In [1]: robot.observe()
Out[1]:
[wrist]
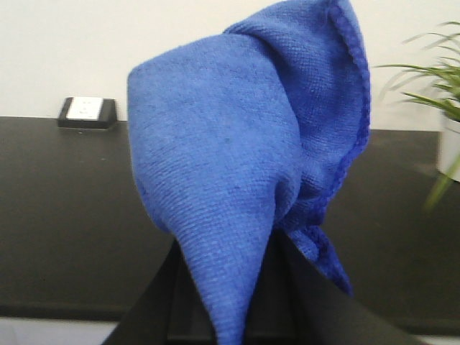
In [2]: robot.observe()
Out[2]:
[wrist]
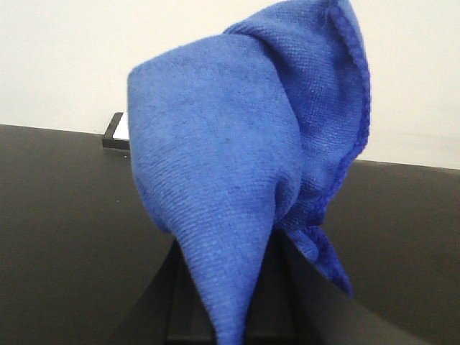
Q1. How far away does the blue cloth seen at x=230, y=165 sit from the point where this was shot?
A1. about 9.6 cm

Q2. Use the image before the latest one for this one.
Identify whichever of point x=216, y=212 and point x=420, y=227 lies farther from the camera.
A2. point x=420, y=227

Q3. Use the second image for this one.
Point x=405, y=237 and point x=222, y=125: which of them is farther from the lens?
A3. point x=405, y=237

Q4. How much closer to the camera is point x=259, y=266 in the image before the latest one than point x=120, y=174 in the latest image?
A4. 66.2 cm

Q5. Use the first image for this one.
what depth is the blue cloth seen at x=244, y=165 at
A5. about 9.9 cm

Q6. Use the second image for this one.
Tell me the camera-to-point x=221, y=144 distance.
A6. about 9.8 cm

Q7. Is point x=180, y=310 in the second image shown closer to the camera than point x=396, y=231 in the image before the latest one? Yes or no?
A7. yes

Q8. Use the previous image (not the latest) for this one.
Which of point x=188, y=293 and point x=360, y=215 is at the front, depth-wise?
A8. point x=188, y=293

